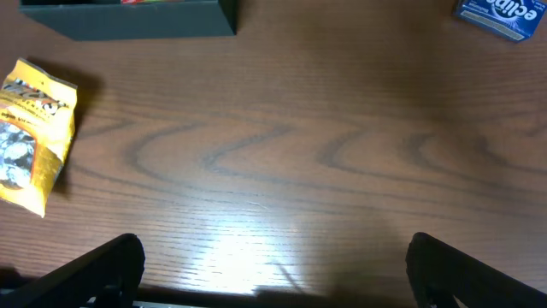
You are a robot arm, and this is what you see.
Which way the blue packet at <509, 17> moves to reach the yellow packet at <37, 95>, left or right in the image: left.
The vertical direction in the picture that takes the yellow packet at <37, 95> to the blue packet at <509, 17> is up.
